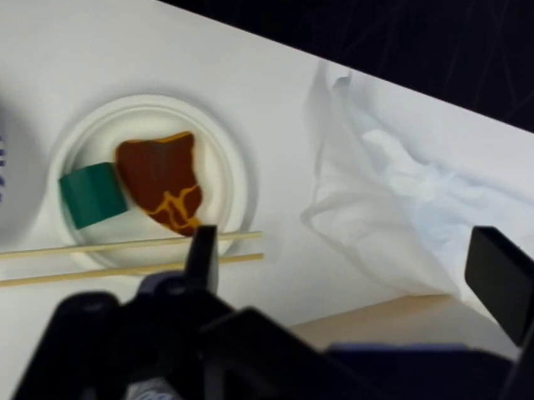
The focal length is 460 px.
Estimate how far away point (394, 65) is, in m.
1.173
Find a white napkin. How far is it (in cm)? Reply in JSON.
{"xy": [377, 208], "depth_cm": 36.5}
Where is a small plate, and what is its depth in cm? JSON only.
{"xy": [230, 183], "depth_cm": 35.7}
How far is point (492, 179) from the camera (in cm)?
36.9
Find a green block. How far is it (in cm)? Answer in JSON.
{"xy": [93, 196], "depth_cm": 33.9}
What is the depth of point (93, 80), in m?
0.370
